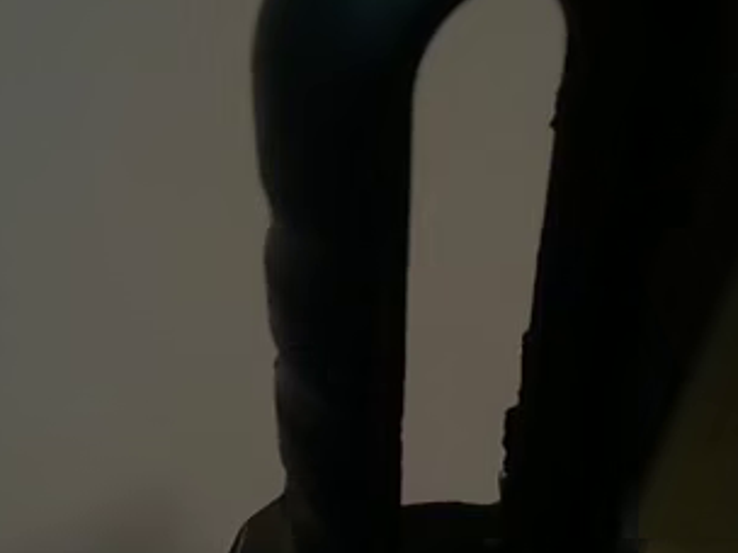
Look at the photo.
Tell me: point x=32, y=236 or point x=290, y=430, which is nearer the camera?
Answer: point x=290, y=430
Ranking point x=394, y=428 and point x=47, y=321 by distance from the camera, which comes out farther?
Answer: point x=47, y=321
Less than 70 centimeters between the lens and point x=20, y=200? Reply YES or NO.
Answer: YES
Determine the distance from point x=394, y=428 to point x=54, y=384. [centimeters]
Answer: approx. 27.0 centimeters
